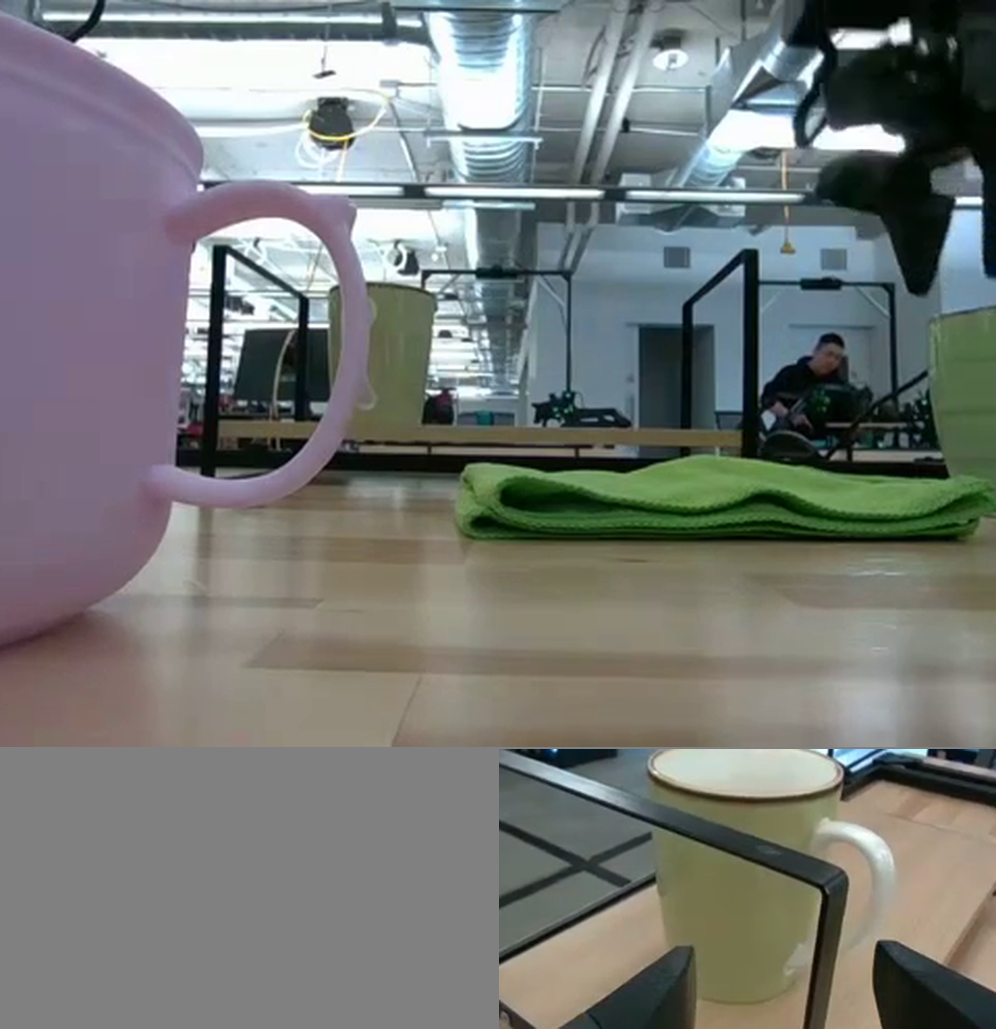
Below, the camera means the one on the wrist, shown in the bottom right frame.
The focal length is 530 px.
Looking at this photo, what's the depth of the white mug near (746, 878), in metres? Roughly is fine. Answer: 0.24 metres
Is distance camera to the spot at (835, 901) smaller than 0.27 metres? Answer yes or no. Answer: Yes
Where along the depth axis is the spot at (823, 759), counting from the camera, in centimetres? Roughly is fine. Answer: 28 centimetres
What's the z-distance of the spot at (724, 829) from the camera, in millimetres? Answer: 144 millimetres
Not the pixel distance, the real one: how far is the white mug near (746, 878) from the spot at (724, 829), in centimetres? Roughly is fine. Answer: 10 centimetres
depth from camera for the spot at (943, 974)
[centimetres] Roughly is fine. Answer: 9 centimetres
